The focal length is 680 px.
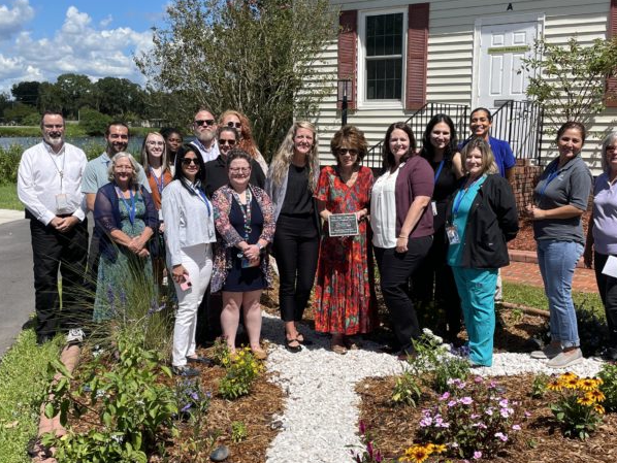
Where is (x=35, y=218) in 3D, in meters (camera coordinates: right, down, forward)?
(-2.32, -0.11, 5.83)

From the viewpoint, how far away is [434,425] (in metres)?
3.86

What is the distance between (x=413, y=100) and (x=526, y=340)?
8013mm

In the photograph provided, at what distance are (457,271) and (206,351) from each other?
2096 mm

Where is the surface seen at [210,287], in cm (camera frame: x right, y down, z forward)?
(-74, 43, 520)

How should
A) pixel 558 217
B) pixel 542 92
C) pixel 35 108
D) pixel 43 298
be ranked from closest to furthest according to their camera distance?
1. pixel 558 217
2. pixel 43 298
3. pixel 542 92
4. pixel 35 108

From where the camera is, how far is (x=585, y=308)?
255 inches

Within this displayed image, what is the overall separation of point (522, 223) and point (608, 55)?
9.47ft

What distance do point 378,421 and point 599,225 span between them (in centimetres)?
219

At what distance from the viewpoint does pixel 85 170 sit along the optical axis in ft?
19.1

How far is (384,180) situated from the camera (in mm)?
5317

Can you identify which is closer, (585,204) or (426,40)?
(585,204)

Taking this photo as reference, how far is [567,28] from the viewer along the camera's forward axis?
37.2 ft

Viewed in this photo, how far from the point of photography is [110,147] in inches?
220

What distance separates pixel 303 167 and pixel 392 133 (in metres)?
0.74

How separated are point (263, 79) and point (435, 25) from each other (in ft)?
11.4

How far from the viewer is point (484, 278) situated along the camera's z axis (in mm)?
5032

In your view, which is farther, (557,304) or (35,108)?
(35,108)

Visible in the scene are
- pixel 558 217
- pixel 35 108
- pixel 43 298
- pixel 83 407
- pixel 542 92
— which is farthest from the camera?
pixel 35 108

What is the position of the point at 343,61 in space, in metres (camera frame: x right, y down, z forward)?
(0.69, -3.36, 13.68)

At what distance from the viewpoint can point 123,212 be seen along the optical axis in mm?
5384

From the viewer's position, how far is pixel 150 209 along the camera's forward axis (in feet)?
18.2

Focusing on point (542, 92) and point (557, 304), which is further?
point (542, 92)
